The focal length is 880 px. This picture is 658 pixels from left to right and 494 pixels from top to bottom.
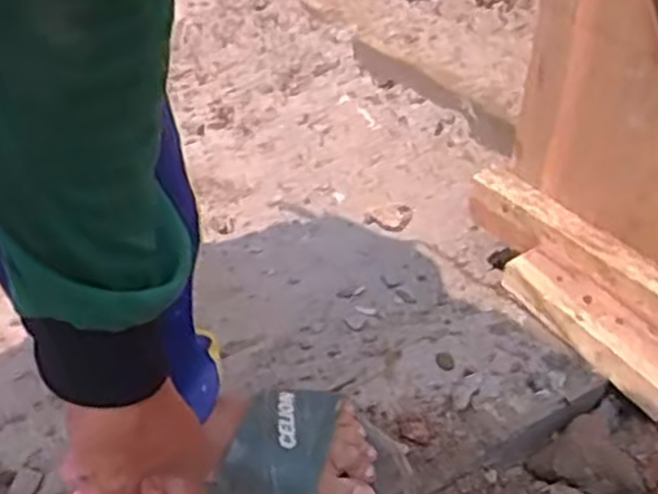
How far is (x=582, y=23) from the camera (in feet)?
2.610

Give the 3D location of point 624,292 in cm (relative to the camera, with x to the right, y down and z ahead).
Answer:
(28.1, 4.3, 83.5)

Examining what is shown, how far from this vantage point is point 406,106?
1.303 meters

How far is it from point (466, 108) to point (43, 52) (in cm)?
98.4

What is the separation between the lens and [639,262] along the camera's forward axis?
0.834 meters

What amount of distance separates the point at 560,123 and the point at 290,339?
0.361 metres

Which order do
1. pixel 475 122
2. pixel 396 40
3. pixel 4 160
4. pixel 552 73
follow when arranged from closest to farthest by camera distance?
pixel 4 160 → pixel 552 73 → pixel 475 122 → pixel 396 40

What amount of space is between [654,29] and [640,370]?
29.6cm

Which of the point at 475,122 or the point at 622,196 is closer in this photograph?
the point at 622,196

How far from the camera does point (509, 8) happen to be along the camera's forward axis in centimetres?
154.8

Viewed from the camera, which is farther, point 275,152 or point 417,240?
point 275,152

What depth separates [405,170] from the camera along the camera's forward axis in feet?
3.959

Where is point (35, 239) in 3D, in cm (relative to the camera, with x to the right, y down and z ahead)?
(-12.1, -0.3, 37.0)

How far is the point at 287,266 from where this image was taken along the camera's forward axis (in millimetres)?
1072

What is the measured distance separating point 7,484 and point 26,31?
1.994ft

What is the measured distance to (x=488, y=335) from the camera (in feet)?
2.837

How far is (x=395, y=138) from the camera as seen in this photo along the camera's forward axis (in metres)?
1.237

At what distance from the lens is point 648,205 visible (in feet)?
2.649

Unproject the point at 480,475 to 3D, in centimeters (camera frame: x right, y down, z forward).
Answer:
(13.4, 20.1, 76.6)

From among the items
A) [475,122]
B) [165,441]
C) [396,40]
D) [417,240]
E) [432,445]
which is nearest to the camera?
[165,441]

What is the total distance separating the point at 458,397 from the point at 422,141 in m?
0.498

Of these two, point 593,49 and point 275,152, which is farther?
point 275,152
